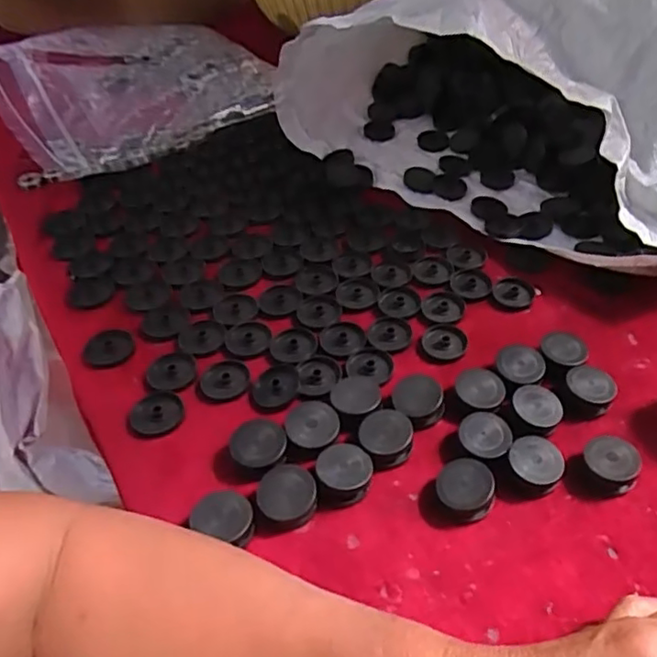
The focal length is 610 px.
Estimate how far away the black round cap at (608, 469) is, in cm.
36.7
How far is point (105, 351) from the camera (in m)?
0.431
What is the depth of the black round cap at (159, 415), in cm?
40.3
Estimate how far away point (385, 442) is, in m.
0.369
